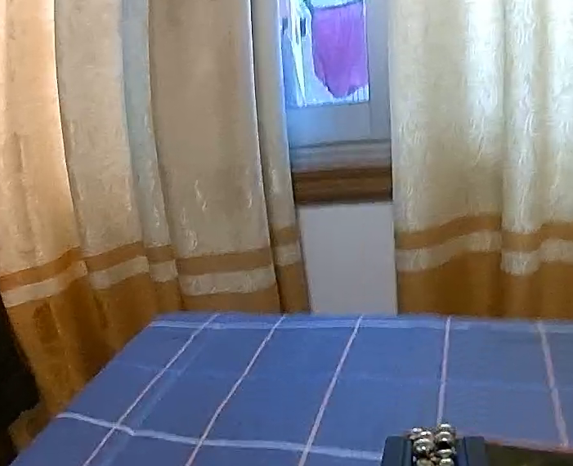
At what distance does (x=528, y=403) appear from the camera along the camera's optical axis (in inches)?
12.96

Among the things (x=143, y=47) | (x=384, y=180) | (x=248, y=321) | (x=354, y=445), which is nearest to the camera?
(x=354, y=445)

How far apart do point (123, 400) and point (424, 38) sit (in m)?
0.604

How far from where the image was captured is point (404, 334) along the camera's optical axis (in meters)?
0.457

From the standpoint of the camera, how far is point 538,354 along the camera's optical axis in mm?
385

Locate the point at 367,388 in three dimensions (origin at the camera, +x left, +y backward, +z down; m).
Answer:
(-0.063, -0.384, 0.124)

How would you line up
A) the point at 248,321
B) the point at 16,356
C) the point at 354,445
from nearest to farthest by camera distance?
the point at 354,445 < the point at 248,321 < the point at 16,356

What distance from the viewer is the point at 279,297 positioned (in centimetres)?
84.5

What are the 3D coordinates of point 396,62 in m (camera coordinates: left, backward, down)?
(-0.147, -0.697, -0.253)

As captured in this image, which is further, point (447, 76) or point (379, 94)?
point (379, 94)

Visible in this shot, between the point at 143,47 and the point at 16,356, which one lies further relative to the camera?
the point at 16,356

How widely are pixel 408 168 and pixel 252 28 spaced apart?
0.340m

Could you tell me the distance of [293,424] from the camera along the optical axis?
1.172 ft

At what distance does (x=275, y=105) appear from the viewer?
817mm

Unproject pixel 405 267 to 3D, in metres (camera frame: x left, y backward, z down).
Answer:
(-0.187, -0.778, 0.054)

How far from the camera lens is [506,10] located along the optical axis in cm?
61.9

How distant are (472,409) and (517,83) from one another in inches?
19.17

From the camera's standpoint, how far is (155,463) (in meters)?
0.339

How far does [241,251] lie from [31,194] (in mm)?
482

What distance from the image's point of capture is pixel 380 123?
902 millimetres

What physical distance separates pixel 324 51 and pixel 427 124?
1.143 feet

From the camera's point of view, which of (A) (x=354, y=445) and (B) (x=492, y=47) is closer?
(A) (x=354, y=445)

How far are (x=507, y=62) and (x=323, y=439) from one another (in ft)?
1.873
